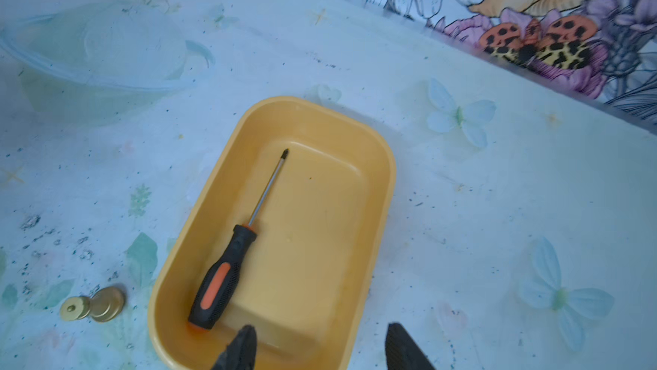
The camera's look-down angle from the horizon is 69 degrees.
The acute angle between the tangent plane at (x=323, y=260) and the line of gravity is 90 degrees.
